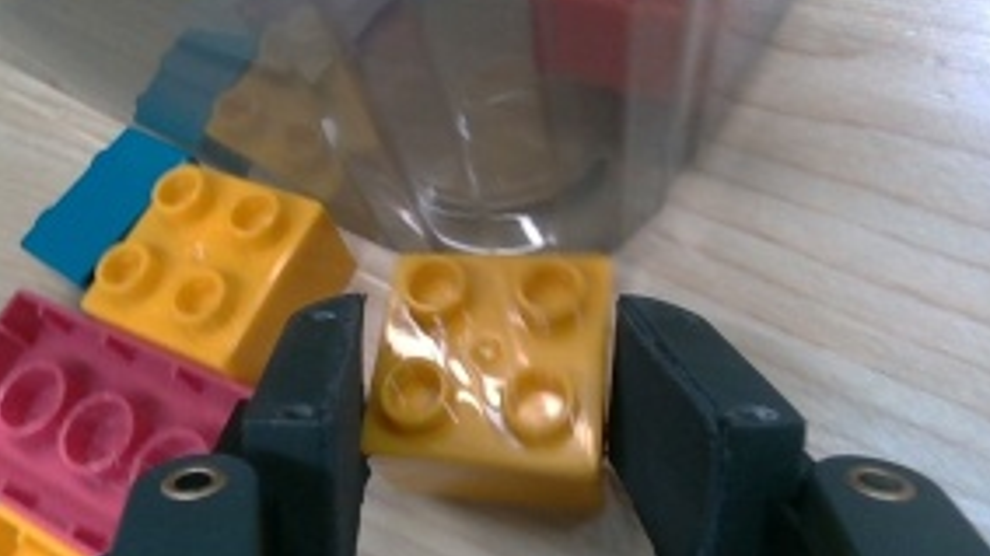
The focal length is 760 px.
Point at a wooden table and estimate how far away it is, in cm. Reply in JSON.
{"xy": [949, 243], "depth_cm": 11.5}
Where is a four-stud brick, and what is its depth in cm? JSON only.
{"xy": [491, 382], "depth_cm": 8.5}
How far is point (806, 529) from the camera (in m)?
0.07
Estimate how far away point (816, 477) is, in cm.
6.7
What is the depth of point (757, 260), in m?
0.12
